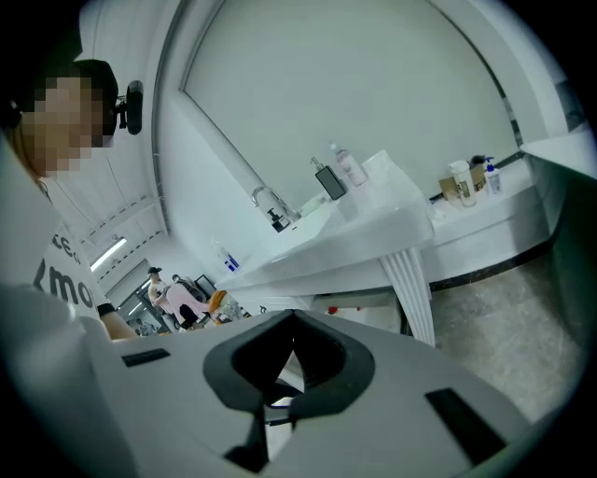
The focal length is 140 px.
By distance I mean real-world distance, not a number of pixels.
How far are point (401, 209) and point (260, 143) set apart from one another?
39.11 inches

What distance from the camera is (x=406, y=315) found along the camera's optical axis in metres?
0.21

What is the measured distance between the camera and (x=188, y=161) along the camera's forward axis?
1.02 m

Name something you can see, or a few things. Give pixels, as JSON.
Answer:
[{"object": "faucet", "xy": [288, 204]}]

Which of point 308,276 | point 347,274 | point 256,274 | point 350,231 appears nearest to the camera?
point 350,231

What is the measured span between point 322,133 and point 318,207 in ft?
1.38

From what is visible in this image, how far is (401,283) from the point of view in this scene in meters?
0.18

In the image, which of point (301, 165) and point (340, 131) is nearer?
point (340, 131)

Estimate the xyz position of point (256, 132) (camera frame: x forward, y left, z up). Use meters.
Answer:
(0.771, 0.265, 0.712)

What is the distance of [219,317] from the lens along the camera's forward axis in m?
1.00

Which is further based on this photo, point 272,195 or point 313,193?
point 313,193

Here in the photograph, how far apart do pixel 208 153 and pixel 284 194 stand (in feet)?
2.15

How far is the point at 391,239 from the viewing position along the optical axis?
127 millimetres

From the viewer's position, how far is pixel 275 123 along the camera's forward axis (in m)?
0.69

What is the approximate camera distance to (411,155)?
0.49 meters

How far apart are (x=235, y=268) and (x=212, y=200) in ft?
2.52

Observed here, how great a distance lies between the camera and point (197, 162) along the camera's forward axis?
96.3 centimetres

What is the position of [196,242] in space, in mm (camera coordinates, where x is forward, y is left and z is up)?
(2118, 1728, -18)
